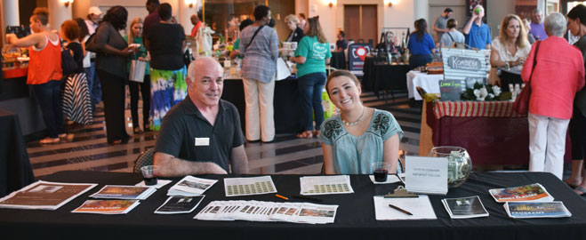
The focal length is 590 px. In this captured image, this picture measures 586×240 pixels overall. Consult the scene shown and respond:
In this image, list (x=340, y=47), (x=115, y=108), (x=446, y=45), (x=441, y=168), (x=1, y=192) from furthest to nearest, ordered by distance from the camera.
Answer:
(x=340, y=47), (x=446, y=45), (x=115, y=108), (x=1, y=192), (x=441, y=168)

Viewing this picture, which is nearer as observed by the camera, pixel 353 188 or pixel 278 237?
pixel 278 237

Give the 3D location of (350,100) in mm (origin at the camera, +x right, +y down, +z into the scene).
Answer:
(279, -92, 2854)

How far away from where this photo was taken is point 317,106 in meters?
6.99

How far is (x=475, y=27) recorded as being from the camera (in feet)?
29.0

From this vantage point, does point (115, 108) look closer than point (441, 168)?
No

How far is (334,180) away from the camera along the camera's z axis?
2.44m

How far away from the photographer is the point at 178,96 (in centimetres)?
718

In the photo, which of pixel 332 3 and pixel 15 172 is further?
pixel 332 3

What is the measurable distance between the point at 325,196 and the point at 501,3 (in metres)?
18.5

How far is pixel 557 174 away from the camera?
172 inches

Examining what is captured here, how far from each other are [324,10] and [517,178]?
17.1 meters

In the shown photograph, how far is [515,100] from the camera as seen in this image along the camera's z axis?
4.57 metres

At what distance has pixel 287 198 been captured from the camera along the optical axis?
7.23 feet

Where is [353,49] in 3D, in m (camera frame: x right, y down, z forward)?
(1.47, -1.72, 14.38)

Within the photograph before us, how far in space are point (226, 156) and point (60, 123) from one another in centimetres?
487

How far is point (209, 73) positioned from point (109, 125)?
421cm

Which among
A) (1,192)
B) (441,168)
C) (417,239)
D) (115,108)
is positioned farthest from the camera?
(115,108)

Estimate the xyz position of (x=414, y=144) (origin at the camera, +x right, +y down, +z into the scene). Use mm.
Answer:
(1329, 267, 6441)

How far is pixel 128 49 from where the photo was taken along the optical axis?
6656 mm

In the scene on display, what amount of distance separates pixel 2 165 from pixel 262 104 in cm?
341

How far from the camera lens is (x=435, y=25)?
1207cm

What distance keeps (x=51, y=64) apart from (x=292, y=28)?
2932 millimetres
